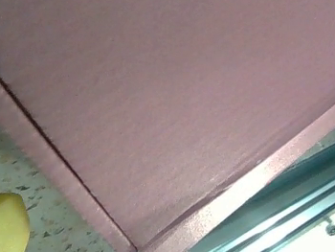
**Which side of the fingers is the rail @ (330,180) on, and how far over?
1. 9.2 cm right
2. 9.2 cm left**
1. 9.2 cm right

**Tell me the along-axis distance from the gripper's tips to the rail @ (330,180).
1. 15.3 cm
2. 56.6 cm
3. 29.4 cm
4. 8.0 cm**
1. 15.3 cm

